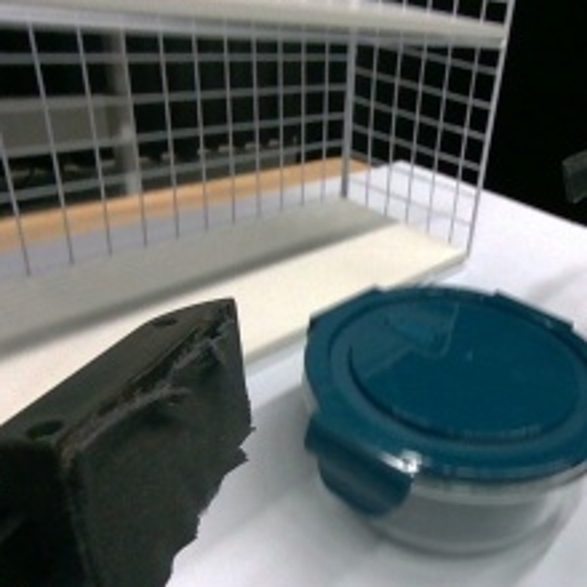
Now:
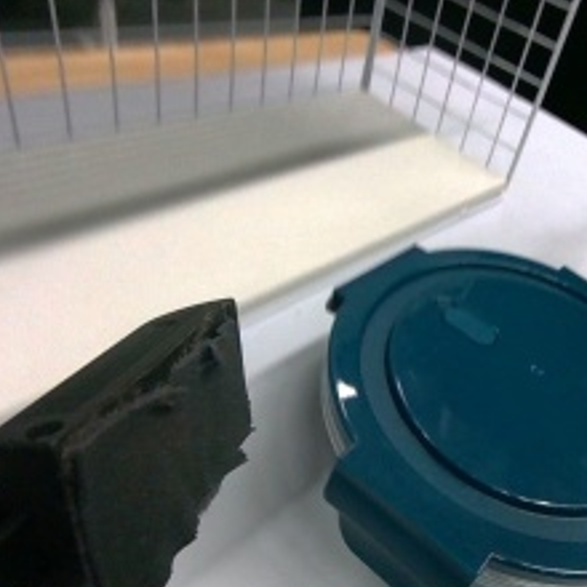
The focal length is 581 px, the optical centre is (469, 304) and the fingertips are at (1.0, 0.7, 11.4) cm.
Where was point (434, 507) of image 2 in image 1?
[382, 443]
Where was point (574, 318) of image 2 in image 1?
[501, 323]
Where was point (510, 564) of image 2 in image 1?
[442, 474]
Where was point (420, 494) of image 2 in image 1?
[371, 436]
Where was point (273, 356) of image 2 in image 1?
[274, 392]
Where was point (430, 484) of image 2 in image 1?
[380, 429]
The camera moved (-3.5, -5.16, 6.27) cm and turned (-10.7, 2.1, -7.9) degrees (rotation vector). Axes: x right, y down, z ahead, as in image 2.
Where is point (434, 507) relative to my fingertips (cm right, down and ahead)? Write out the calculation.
Same point in image 1: (382, 443)
Lens distortion: small
Without the rotation = (382, 443) rotated by (10.7, -2.1, 7.9) degrees = (352, 318)
Parallax in y = 318 - 507 = -189 px
Pixels from centre = 318 - 304 = 14 px
Depth = (focal length * move down - pixels from centre * move ahead) / parallax = (581 * (-5.16) - 14 * 6.27) / (-189) = (-2997.96 - 87.78) / (-189) = -3085.74 / (-189) = 16.3 cm
Right of the camera = (x - centre x) * depth / focal length = (434 - 469) * 16.3 / 581 = -1.0 cm
Down from the camera = (y - centre y) * depth / focal length = (507 - 304) * 16.3 / 581 = 5.7 cm
From the fingertips = (right, down, depth) - fingertips = (-1.0, 5.7, 16.3) - (1.0, 0.7, 11.4) = (-2.0, 5.0, 4.9) cm
Between the fingers? no
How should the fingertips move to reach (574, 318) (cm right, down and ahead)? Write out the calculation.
Same point in image 1: (501, 323)
Lens distortion: small
Without the rotation = (501, 323) rotated by (10.7, -2.1, 7.9) degrees = (485, 217)
Parallax in y = 217 - 318 = -101 px
Pixels from centre = 217 - 304 = -87 px
Depth = (focal length * move down - pixels from centre * move ahead) / parallax = (581 * (-5.16) - (-87) * 6.27) / (-101) = (-2997.96 - (-545.49)) / (-101) = -2452.47 / (-101) = 24.3 cm
Right of the camera = (x - centre x) * depth / focal length = (574 - 469) * 24.3 / 581 = 4.4 cm
Down from the camera = (y - centre y) * depth / focal length = (318 - 304) * 24.3 / 581 = 0.6 cm
From the fingertips = (right, down, depth) - fingertips = (4.4, 0.6, 24.3) - (1.0, 0.7, 11.4) = (3.4, -0.1, 12.9) cm
Between the fingers? no
